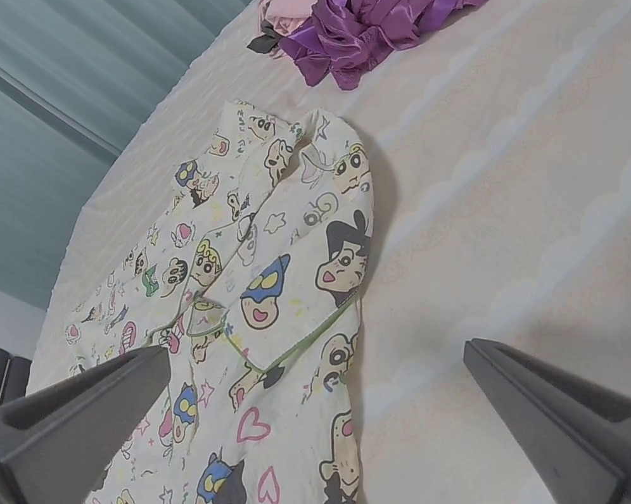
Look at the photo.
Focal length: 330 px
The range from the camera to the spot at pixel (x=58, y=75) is 115 cm.
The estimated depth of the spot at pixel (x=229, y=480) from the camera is 19 cm.
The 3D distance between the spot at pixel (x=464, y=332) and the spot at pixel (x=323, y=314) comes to 8 cm.
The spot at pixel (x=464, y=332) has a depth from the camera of 15 cm.
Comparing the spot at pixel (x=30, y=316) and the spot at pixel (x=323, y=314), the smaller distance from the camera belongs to the spot at pixel (x=323, y=314).
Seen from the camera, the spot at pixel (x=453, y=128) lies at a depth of 20 cm.
